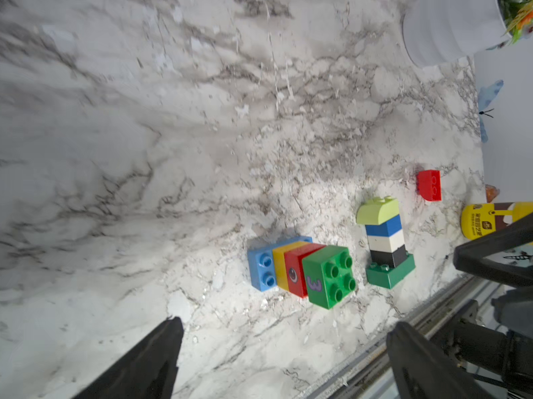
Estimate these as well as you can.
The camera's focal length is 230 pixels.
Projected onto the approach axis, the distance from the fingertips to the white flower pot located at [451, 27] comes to 32.3 centimetres.
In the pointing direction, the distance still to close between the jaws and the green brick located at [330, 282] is 5.2 centimetres.
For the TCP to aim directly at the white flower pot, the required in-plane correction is 23.5 centimetres right and 15.1 centimetres up.
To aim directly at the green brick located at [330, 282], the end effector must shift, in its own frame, down.
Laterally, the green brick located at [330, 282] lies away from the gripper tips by 3.2 centimetres right.
